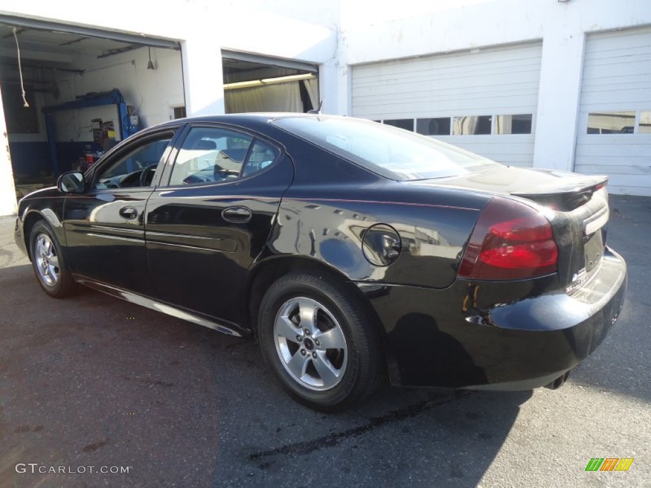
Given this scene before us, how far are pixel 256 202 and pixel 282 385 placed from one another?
40.5 inches

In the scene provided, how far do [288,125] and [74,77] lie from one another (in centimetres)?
1713

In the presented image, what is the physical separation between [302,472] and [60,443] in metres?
1.21

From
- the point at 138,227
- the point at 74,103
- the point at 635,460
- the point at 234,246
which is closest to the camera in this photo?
the point at 635,460

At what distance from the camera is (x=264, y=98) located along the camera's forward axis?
17.6 m

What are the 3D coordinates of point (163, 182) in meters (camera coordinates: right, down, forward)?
(-1.08, -0.41, 3.20)

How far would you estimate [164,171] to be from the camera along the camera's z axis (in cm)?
323

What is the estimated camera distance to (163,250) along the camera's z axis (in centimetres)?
309

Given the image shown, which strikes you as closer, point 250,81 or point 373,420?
point 373,420

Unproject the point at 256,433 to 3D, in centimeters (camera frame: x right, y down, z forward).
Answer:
(-34, 94, 240)

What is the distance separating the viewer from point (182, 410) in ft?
8.54

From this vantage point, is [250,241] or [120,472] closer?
[120,472]

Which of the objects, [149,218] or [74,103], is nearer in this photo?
[149,218]

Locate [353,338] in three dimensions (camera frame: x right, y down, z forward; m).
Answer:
(0.13, 0.45, 2.29)

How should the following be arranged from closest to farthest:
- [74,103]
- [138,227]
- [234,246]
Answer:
[234,246] < [138,227] < [74,103]

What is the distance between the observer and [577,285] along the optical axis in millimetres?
2191

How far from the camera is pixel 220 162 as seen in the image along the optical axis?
2988mm

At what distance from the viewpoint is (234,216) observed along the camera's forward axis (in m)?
2.70

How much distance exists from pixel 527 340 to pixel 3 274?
558 centimetres

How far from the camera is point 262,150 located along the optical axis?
110 inches

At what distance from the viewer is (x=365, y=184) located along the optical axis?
2.35m

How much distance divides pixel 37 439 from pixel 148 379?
67cm

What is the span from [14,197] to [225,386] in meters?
8.53
